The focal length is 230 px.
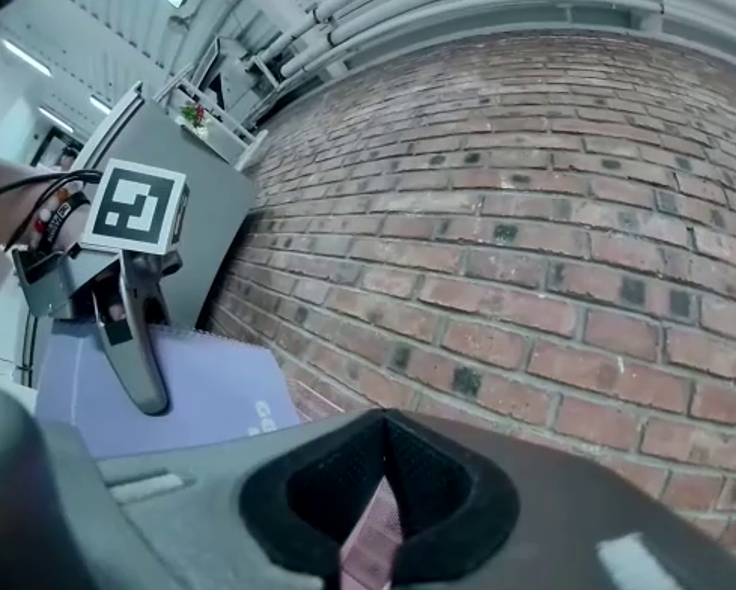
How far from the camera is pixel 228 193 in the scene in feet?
2.20

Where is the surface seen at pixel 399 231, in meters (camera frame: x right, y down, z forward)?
(0.061, -0.125, 0.433)

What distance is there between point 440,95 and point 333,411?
2.866 feet

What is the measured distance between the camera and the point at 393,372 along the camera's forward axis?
34.2cm

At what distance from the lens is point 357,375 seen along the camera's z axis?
37.4cm

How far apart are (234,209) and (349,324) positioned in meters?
0.62

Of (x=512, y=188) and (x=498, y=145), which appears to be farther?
(x=498, y=145)

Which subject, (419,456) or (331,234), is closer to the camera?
(419,456)

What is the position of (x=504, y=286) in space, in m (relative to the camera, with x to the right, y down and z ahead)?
(0.196, -0.012, 0.295)

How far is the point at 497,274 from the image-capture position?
0.31 metres

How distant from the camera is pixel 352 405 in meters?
0.36

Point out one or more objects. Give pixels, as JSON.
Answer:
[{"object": "thin pink strip", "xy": [369, 553]}]

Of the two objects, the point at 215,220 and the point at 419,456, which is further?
the point at 215,220

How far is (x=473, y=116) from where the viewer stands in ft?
1.45

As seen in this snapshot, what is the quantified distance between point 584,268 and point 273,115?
2440 millimetres

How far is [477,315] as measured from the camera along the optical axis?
30.3 centimetres

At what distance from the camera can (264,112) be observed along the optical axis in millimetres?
1580

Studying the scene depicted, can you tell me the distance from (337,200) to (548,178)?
19.03 inches
